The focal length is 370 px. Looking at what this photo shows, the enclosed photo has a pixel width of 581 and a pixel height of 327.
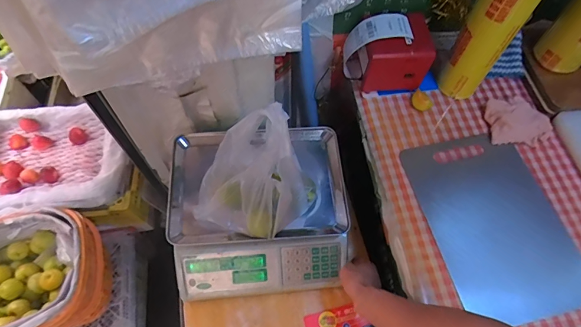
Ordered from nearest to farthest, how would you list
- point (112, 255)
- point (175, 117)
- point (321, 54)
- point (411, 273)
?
point (411, 273)
point (175, 117)
point (321, 54)
point (112, 255)

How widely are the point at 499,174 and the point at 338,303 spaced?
0.407 meters

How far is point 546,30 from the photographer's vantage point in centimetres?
85.4

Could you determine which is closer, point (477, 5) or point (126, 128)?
point (477, 5)

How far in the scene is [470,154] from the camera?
747 mm

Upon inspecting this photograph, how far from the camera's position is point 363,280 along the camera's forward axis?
0.621m

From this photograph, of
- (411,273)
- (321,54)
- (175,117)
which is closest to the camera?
(411,273)

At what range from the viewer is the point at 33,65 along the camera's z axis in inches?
17.74

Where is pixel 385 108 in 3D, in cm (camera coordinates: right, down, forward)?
(20.2, -11.7, 79.4)

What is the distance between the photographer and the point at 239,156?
1.841 feet

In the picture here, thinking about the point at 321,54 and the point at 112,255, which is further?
the point at 112,255

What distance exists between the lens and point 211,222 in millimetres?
677

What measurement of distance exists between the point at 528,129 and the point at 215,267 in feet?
2.250

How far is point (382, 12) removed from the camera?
76.3 centimetres

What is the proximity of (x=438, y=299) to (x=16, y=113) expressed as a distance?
1.136m

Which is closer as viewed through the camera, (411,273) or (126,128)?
(411,273)

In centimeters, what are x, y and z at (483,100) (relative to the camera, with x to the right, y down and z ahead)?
(42.3, -13.8, 81.4)

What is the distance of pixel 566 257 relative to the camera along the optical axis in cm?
65.5

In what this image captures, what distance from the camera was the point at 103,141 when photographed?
1.019 meters

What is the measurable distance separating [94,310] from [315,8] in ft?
2.890

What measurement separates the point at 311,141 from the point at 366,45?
221 millimetres

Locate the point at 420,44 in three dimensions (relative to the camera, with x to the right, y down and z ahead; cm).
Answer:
(25.3, -23.2, 72.4)

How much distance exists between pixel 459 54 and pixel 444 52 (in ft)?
0.461
